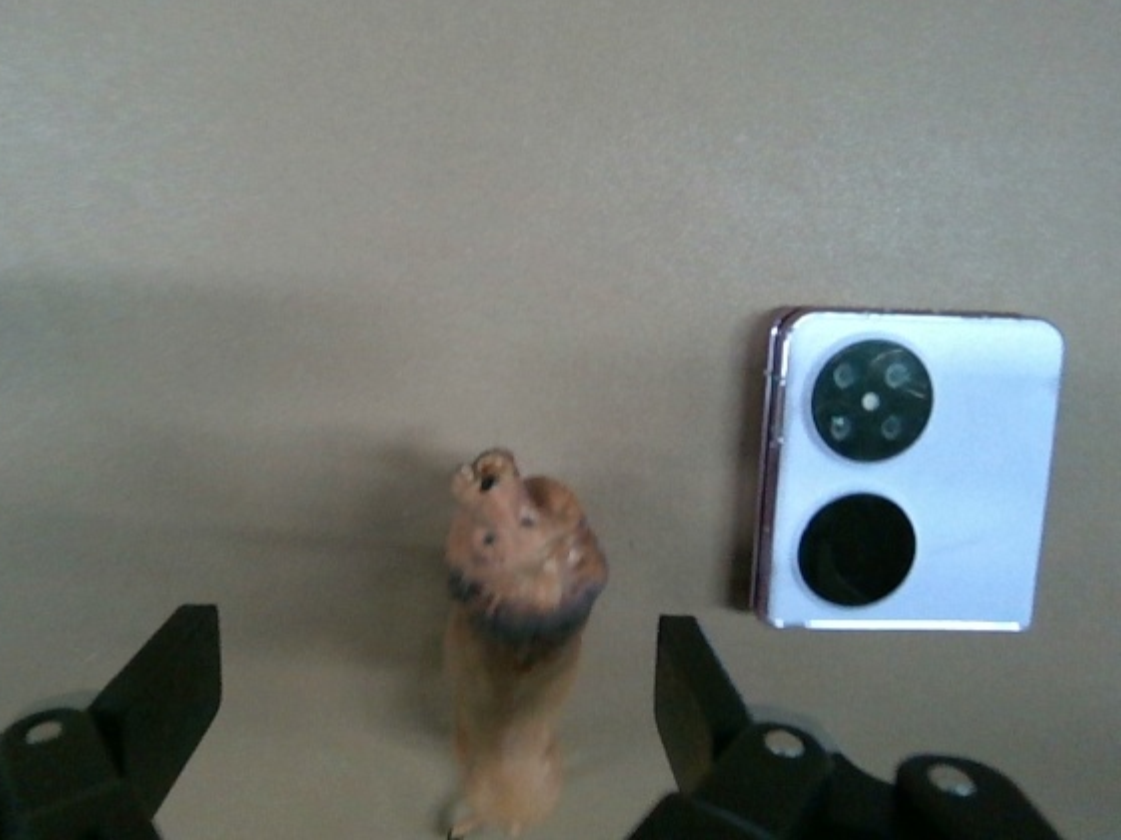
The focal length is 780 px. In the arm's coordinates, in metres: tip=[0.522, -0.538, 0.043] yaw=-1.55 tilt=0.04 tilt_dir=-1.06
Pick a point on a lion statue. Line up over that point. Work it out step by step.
Lion statue: pixel (514, 653)
Where the gripper would land: (440, 646)
Gap right in the image ≈ 0.015 m
Gap up in the image ≈ 0.010 m
Image right, in the arm's axes = (cos(yaw), sin(yaw)) = (cos(-1.55), sin(-1.55)) = (0.021, -1.000)
Image up, in the arm's axes = (-sin(yaw), cos(yaw)) = (1.000, 0.021)
Move = gap right * image right + gap up * image up = 0.015 * (0.021, -1.000) + 0.010 * (1.000, 0.021) = (0.010, -0.015) m
Goal = tip + move = (0.522, -0.538) + (0.010, -0.015) = (0.532, -0.553) m
Length of the move = sqrt(0.010^2 + (-0.015)^2) = 0.018 m
Lined up before moving (within 0.02 m)? 0.018 < 0.02, so yes
